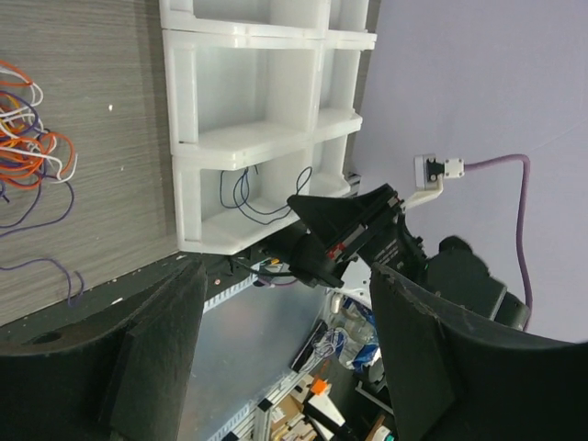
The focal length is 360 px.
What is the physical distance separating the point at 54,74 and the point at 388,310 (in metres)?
0.325

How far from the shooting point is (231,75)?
435mm

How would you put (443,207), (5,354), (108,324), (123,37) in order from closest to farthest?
(5,354) → (108,324) → (123,37) → (443,207)

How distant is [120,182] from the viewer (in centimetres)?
37.6

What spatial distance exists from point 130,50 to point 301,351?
784 millimetres

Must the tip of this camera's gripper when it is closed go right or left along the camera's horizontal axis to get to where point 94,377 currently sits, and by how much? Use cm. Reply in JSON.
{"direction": "left", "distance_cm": 3.3}

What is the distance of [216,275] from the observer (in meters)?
0.552

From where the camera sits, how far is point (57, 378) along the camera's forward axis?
55 millimetres

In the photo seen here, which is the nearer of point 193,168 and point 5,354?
point 5,354

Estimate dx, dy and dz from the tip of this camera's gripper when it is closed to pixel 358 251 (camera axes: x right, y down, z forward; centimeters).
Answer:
(7.3, 1.3, 24.4)

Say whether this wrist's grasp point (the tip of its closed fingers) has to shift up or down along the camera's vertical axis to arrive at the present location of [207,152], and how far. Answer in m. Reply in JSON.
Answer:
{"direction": "up", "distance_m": 0.092}

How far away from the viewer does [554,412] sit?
0.050m

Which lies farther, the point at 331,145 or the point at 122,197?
the point at 331,145

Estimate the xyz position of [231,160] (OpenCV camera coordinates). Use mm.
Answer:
(-67, -66, 385)

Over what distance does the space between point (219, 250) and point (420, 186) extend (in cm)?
24.5

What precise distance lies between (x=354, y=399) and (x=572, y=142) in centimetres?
533.7

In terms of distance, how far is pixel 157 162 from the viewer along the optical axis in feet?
1.320

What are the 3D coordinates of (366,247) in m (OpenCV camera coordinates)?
(0.077, 0.027, 0.389)

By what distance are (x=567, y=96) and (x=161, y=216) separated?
25.32 inches

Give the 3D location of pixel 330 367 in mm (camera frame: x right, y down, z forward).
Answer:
(389, 1602, 3958)

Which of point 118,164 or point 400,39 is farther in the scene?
point 400,39

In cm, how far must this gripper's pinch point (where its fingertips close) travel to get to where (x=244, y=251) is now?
44.1

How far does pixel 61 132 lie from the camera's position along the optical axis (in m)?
0.313

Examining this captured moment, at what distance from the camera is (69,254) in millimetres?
359

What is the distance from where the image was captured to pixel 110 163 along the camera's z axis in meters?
0.359

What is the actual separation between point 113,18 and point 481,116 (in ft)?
1.986

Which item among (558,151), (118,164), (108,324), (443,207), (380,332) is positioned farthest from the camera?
(443,207)
